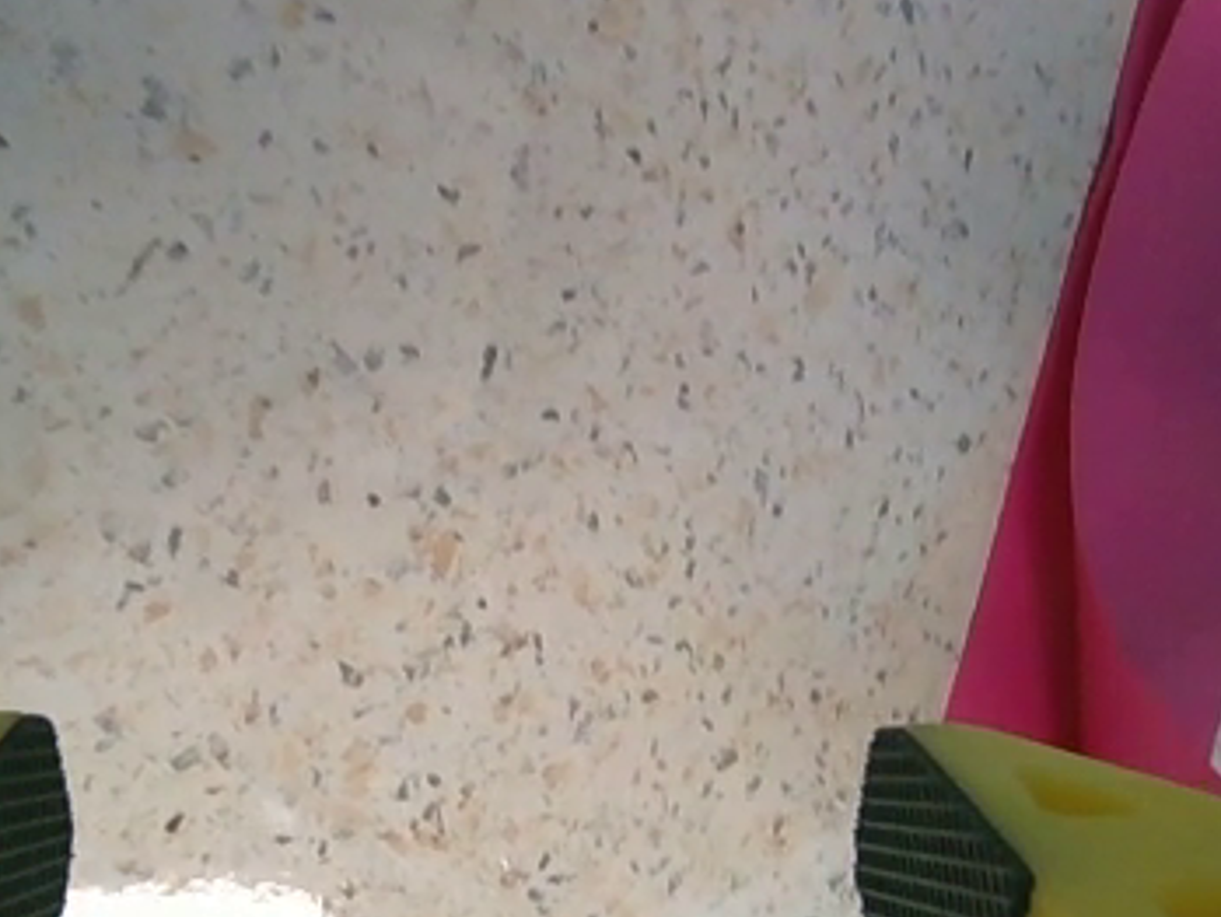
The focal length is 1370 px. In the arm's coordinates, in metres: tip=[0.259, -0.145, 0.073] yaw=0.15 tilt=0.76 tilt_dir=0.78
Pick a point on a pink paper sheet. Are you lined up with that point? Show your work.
Pink paper sheet: at (1219, 222)
Where the gripper would land if lowered straight down: (100, 579)
Error right in the picture ~ 0.241 m
Error up in the picture ~ 0.036 m
Picture right, in the arm's axes = (cos(yaw), sin(yaw)) = (cos(0.15), sin(0.15)) = (0.989, 0.149)
Picture up, in the arm's axes = (-sin(yaw), cos(yaw)) = (-0.149, 0.989)
Move = error right * picture right + error up * picture up = 0.241 * (0.989, 0.149) + 0.036 * (-0.149, 0.989) = (0.233, 0.072) m
Target = tip + move = (0.259, -0.145) + (0.233, 0.072) = (0.492, -0.073) m
Distance to move = sqrt(0.233**2 + 0.072**2) = 0.244 m
Lined up (within 0.02 m)? 0.244 >= 0.02, so no
